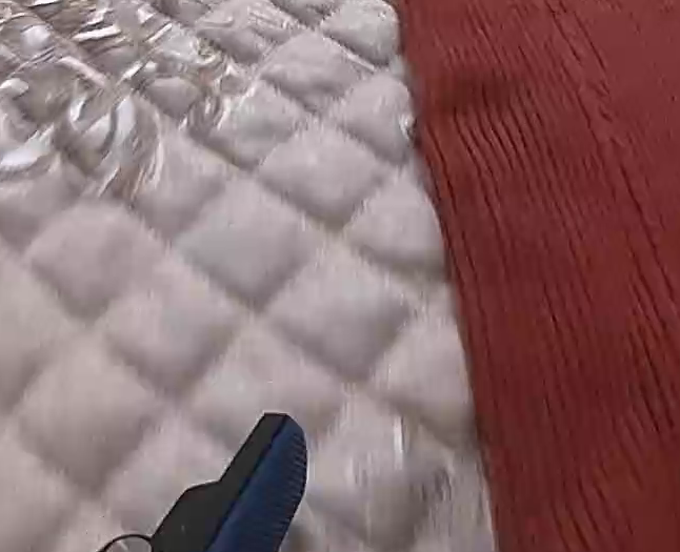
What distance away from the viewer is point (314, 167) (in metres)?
0.180

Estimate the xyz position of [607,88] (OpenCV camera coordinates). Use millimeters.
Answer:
(89, -64, 198)

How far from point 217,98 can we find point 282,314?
0.239 feet

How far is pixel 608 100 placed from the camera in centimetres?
19.5

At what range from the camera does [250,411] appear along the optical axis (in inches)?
5.69

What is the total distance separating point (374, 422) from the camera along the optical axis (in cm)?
14.6

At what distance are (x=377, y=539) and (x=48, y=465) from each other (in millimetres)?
75

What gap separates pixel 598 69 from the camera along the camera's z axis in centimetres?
20.3

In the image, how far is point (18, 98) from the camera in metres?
0.180

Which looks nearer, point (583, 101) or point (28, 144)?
point (28, 144)

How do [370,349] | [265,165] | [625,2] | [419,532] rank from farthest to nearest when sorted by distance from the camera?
1. [625,2]
2. [265,165]
3. [370,349]
4. [419,532]

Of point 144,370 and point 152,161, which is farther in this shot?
point 152,161

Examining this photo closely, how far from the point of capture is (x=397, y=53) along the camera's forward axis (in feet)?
0.676

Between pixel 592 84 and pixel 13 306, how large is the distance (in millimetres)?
188

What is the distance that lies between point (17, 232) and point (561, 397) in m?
0.145

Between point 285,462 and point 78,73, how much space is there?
0.468ft

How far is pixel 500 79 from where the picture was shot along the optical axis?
0.192 metres

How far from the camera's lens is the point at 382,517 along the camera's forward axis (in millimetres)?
135

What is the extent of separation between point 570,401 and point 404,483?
1.69 inches

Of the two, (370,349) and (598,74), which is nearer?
(370,349)

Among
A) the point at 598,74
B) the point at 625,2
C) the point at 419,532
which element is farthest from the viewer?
the point at 625,2

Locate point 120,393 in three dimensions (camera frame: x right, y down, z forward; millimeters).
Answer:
(-52, 27, 143)

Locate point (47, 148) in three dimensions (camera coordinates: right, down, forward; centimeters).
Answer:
(-8.7, -3.5, 17.3)
